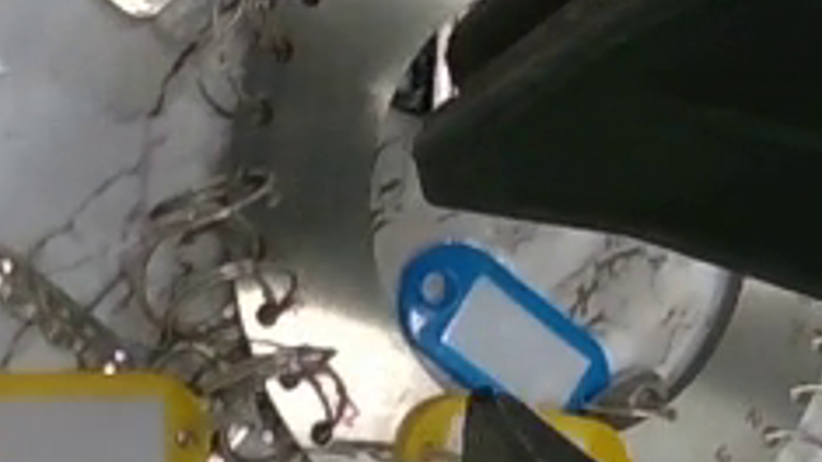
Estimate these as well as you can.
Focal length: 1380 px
**Question:** Suppose the frame were flipped horizontally; would the blue tag at (470,313) then be leftward of the yellow tag at (75,442)?
**Answer:** yes

**Question:** Which word wrongly describes where the yellow tag at (75,442) is relative to the blue tag at (470,313), right or left?
**Answer:** right

